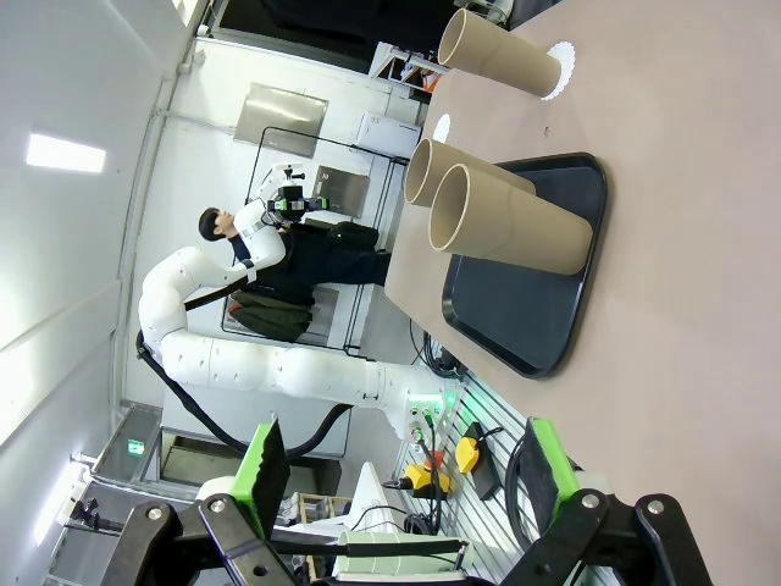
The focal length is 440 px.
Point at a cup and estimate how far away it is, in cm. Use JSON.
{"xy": [486, 219], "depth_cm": 38.3}
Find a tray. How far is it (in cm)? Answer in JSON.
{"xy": [514, 310], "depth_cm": 56.1}
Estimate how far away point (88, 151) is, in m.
2.638
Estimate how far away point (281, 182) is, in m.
1.055
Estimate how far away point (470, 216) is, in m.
0.378
